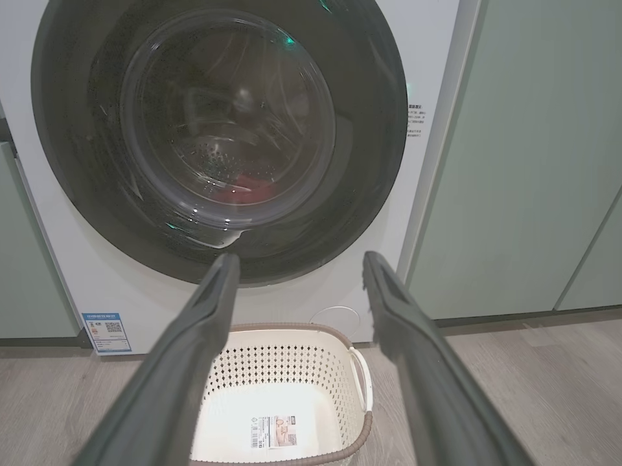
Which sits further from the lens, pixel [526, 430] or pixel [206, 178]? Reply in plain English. Of the pair pixel [206, 178] and pixel [526, 430], the one farther out is pixel [526, 430].
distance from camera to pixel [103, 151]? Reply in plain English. The estimated depth of pixel [103, 151] from the camera is 0.427 meters.
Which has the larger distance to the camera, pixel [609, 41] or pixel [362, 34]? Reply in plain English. Of pixel [609, 41] and pixel [362, 34], the one with the larger depth is pixel [609, 41].
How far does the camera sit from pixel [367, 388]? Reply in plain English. Pixel [367, 388] has a depth from the camera of 0.474 meters.
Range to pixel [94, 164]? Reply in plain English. The estimated depth of pixel [94, 164] from the camera is 0.426 meters.
